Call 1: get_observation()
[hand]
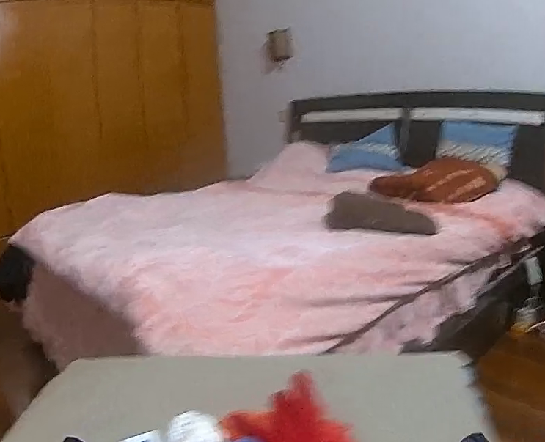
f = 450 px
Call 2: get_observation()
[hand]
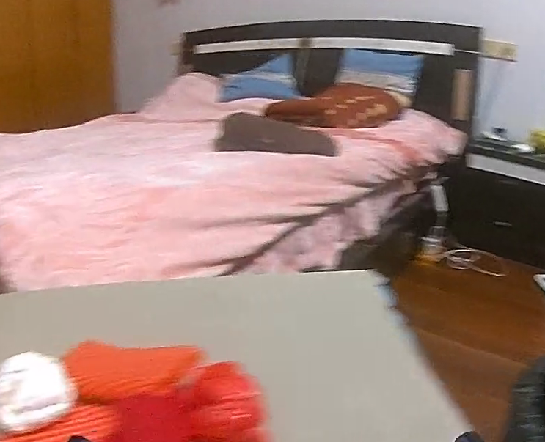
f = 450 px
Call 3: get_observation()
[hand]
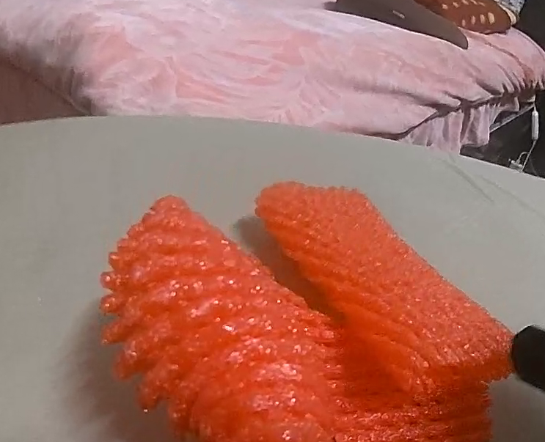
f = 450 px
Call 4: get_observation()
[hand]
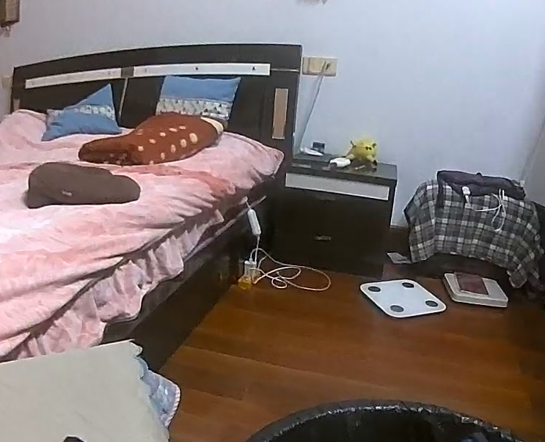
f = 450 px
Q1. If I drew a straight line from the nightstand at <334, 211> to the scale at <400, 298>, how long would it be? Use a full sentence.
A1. Going straight from the nightstand at <334, 211> to the scale at <400, 298> covers 1.5 ft.

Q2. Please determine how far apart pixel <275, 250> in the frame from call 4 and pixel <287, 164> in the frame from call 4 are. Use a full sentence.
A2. From pixel <275, 250> in the frame from call 4 to pixel <287, 164> in the frame from call 4 it is 1.3 ft.

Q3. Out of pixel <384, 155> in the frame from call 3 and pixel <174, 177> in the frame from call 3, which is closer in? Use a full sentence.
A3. Checking pixel <384, 155> in the frame from call 3 against pixel <174, 177> in the frame from call 3, the one with less depth is pixel <174, 177> in the frame from call 3.

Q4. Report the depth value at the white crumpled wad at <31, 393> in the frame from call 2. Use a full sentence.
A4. Seen from the camera, the white crumpled wad at <31, 393> in the frame from call 2 lies at a depth of 0.8 ft.

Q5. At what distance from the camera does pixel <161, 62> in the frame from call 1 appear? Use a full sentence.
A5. Pixel <161, 62> in the frame from call 1 appears at a camera distance of 11.2 ft.

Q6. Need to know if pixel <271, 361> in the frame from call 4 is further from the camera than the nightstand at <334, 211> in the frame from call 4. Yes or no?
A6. No

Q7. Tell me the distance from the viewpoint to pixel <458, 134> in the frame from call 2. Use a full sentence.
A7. The distance from the camera to pixel <458, 134> in the frame from call 2 is 6.6 ft.

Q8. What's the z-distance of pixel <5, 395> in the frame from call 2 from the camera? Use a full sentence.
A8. Measured from the camera, pixel <5, 395> in the frame from call 2 is 0.8 ft away.

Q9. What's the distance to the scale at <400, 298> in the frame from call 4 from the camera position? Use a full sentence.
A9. The camera sees the scale at <400, 298> in the frame from call 4 at a depth of 5.8 ft.

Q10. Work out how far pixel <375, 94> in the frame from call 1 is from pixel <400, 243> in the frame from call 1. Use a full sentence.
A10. The distance from pixel <375, 94> in the frame from call 1 to pixel <400, 243> in the frame from call 1 is 6.0 ft.

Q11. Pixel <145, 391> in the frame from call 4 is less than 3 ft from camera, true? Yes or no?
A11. Yes

